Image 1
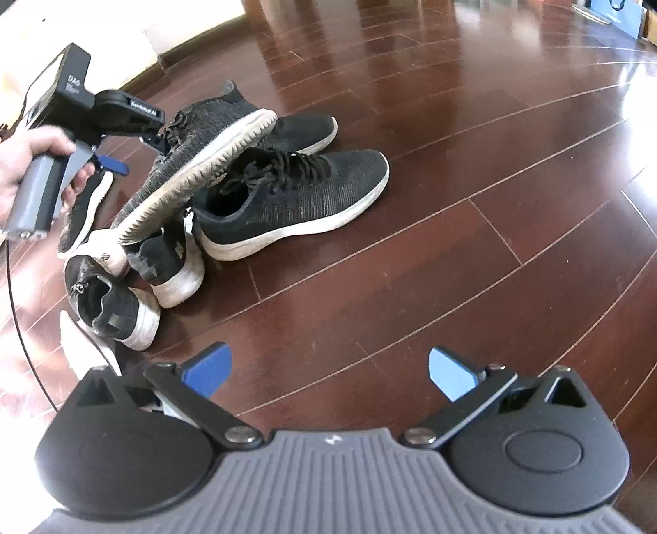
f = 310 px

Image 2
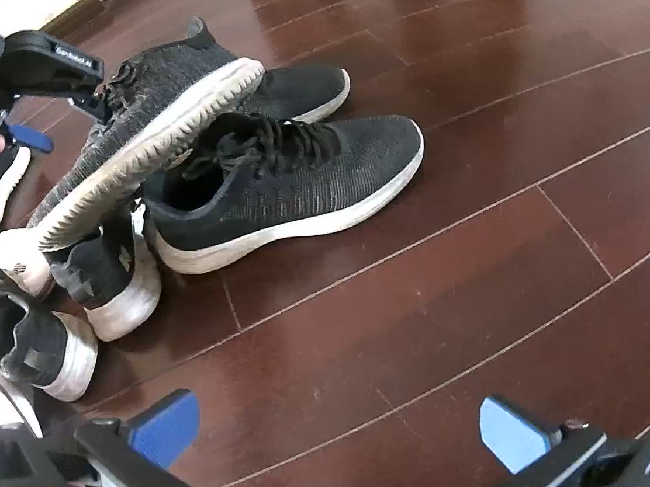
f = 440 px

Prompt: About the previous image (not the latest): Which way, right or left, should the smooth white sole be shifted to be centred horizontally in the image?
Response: right

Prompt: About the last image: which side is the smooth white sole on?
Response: left

